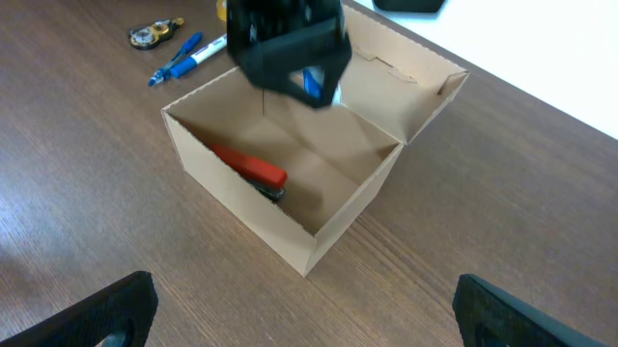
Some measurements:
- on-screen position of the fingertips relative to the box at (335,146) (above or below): below
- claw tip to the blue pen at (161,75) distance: 0.449 m
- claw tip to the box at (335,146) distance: 0.288 m
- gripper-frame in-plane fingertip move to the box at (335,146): right: 0.033 m, down: 0.055 m
